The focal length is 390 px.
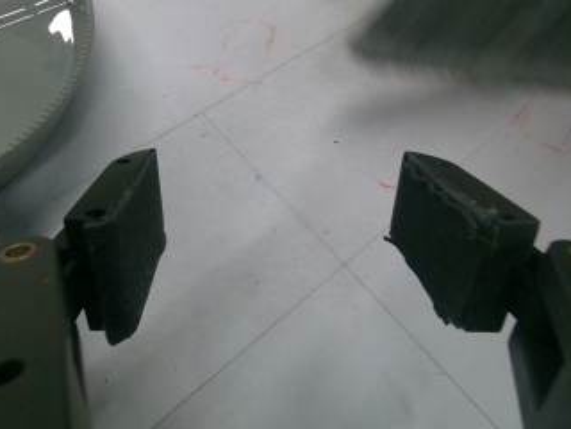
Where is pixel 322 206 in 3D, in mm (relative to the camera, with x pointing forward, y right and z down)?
(162, 15, -3)

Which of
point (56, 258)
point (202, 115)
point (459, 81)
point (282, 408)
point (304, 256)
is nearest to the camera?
point (56, 258)

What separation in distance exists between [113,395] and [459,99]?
0.642 feet

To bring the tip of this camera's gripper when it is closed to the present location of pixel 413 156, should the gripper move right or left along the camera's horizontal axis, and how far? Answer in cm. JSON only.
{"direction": "right", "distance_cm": 3.7}

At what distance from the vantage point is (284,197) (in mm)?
162

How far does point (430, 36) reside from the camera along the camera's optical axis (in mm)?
214

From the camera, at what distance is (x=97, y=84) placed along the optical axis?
6.98 inches

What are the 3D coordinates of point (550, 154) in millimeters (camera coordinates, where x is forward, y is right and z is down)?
(185, 120, -27)

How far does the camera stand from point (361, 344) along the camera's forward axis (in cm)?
13.9

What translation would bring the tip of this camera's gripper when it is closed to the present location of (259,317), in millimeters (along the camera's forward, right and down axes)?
(31, -6, 41)

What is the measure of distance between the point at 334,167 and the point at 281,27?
89mm

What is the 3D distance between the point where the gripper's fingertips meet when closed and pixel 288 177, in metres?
0.060

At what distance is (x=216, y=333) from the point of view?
0.134m

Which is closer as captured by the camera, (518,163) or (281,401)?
(281,401)

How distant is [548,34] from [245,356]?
0.766ft

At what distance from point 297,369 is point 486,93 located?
6.33 inches

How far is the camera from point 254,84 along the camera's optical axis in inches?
7.36

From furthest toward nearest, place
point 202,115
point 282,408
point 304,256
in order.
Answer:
point 202,115, point 304,256, point 282,408

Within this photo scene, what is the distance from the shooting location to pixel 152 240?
10.0 centimetres

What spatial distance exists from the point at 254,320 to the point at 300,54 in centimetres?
13.6

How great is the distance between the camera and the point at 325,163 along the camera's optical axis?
0.561 feet

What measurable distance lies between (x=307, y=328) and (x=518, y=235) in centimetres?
8.1

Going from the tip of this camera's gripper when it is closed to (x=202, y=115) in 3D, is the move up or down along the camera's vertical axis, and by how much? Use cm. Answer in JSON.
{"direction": "up", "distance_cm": 4.1}

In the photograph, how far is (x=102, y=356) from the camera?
0.126 m

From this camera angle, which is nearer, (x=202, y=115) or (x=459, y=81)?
(x=202, y=115)

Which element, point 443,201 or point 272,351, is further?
point 272,351

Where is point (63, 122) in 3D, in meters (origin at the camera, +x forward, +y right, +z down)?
(0.166, -0.099, -0.041)
